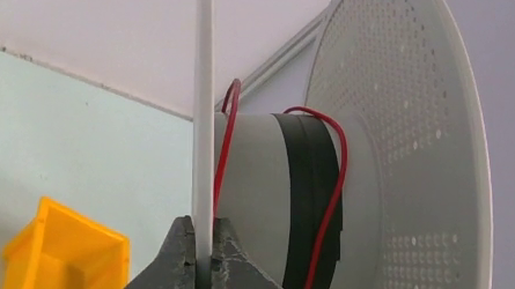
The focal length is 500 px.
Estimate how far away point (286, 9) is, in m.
0.978
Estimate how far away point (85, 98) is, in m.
0.853
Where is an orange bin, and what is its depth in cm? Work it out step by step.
Location: (66, 256)
Edges: (2, 253), (129, 263)
Size in the image = √((129 − 2)² + (263 − 253)²) = 127 px
True size ≈ 13.6 cm
Depth = focal length × true size / size in the image = 500 × 13.6 / 127 = 53.5 cm
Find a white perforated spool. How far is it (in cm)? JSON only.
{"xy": [390, 75], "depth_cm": 15.6}
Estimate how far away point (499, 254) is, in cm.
78.8
